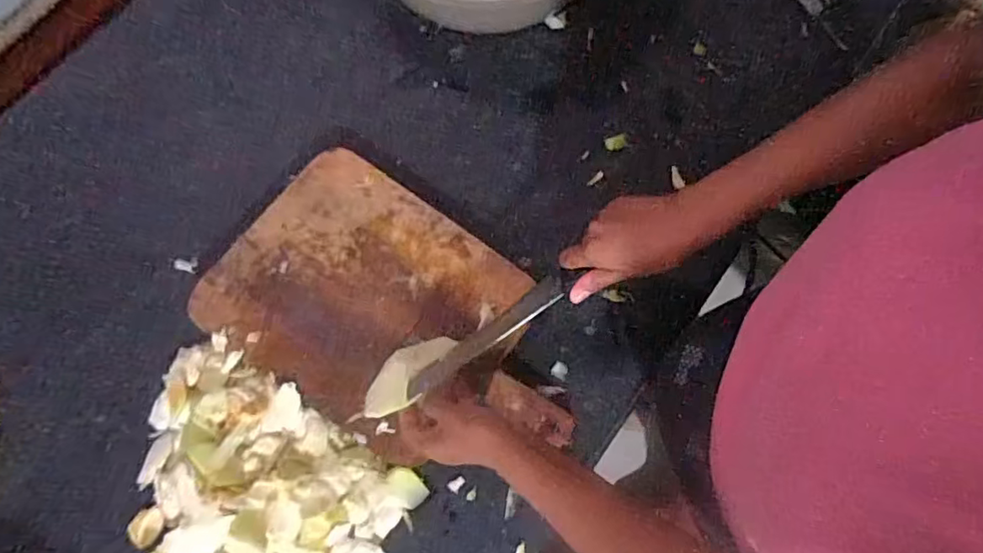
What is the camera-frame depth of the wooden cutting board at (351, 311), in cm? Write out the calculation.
Edge pixels: (251, 224), (570, 439)
True size parallel to the image plane: about 40.3 cm
Size in pixels = sqrt((570 - 251)^2 + (439 - 224)^2) = 385 px
Focal length: about 580 px
Distance = focal length * true size / size in pixels = 580 * 40.3 / 385 = 60.7 cm
